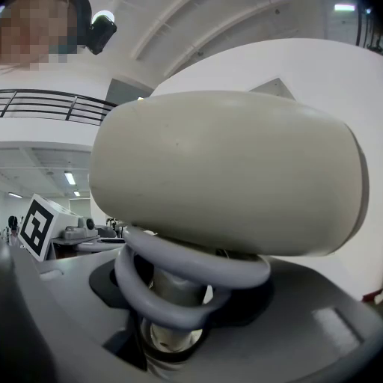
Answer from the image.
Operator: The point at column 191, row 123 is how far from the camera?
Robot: 5.0 cm.
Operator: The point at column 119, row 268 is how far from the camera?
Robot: 5.5 cm.
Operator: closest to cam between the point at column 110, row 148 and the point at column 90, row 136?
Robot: The point at column 110, row 148.
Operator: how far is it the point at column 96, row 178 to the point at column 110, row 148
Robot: 2.6 cm.
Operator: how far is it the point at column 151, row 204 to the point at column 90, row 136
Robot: 267.1 cm.
